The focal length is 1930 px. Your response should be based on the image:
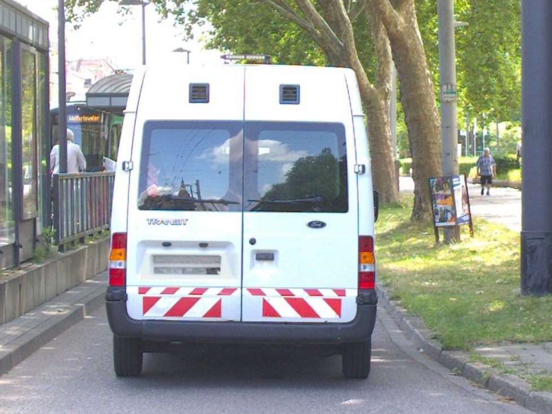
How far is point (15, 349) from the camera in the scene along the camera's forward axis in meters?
15.4

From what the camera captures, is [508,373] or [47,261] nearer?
[508,373]

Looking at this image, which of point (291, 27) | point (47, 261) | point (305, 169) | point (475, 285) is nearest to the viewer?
point (305, 169)

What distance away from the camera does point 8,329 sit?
16881mm

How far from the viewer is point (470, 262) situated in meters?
29.4

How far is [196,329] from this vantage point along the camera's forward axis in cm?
1313

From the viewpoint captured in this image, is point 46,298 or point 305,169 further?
point 46,298

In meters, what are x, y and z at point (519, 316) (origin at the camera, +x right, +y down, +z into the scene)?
(2.45, 1.09, 19.43)

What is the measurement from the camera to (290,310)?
1313 centimetres

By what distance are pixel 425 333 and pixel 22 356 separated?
491 centimetres

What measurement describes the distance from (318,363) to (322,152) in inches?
96.9

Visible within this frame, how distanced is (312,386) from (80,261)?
346 inches

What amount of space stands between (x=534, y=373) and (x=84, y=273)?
953 centimetres

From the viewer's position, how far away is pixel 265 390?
1360cm

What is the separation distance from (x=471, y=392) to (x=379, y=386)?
0.68 m

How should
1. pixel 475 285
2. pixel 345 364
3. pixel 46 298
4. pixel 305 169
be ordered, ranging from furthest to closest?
pixel 475 285
pixel 46 298
pixel 305 169
pixel 345 364

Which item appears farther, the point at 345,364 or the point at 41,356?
the point at 41,356

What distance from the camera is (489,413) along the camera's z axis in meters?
12.6

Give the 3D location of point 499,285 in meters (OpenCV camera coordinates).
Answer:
(2.83, 0.98, 24.40)

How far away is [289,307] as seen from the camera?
1308cm

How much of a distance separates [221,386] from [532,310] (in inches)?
269

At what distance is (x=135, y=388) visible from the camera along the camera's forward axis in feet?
45.3

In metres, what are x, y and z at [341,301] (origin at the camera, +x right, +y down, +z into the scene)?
(0.44, 0.63, 13.12)
